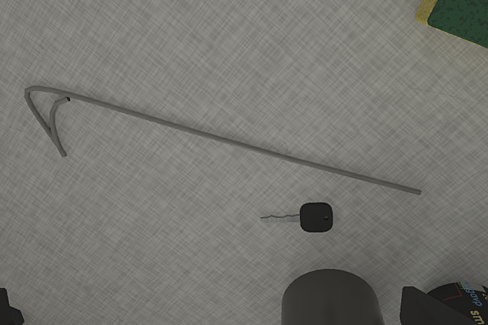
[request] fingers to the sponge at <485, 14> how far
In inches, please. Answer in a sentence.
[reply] Distance is 9.4 inches.
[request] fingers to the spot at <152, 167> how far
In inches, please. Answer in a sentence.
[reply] Distance is 9.8 inches.
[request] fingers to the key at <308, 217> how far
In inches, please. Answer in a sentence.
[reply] Distance is 9.7 inches.
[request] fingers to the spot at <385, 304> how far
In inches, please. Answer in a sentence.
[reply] Distance is 12.4 inches.
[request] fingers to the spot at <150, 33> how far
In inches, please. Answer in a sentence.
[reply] Distance is 9.4 inches.
